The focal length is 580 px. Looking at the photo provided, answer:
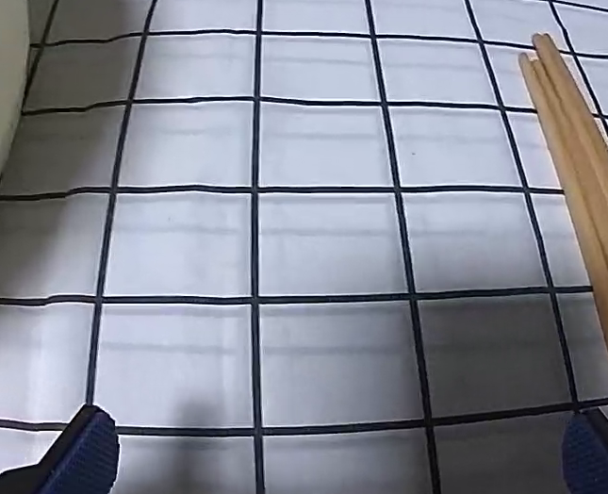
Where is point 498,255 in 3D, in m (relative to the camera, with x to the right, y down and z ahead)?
(0.063, 0.003, 0.180)

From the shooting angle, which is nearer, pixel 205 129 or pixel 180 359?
pixel 180 359

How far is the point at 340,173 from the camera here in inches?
7.60

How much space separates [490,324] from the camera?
169 mm

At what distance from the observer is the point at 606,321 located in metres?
0.168

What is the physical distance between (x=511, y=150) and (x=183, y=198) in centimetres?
11.8

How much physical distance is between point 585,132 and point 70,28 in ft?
0.716

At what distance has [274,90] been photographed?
210 millimetres

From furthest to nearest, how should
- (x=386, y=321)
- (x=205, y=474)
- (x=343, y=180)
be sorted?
(x=343, y=180)
(x=386, y=321)
(x=205, y=474)

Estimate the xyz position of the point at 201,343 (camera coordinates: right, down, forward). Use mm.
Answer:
(-29, 27, 162)

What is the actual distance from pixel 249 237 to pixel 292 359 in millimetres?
41

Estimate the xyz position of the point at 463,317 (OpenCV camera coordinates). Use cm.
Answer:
(4.8, 2.1, 17.0)

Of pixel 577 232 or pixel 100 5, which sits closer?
pixel 577 232

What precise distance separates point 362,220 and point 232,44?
0.308 feet

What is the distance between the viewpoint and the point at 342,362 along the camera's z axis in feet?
0.530

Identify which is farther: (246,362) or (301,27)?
(301,27)

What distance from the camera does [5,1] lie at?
14.3cm

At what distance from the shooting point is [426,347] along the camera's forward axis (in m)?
0.165

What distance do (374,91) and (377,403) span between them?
0.117 meters

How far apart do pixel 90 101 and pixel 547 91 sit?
0.180 m

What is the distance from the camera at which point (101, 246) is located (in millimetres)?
174

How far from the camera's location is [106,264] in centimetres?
17.2

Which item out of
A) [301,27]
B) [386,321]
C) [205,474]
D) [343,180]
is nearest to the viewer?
[205,474]
